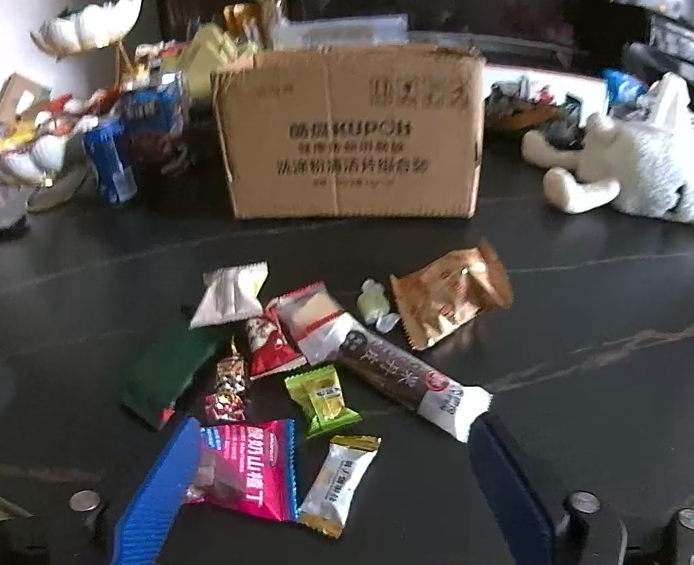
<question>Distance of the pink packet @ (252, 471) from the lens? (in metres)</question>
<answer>About 0.186 m from the camera.</answer>
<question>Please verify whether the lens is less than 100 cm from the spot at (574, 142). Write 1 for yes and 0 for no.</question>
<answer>1</answer>
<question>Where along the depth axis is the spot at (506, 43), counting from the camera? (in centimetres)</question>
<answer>Maybe 145.4 cm.</answer>
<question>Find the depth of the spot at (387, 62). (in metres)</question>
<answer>0.292 m from the camera.</answer>
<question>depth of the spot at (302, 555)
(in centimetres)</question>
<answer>About 16.6 cm.</answer>
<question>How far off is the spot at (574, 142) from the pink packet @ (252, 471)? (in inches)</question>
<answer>roughly 23.6 in</answer>
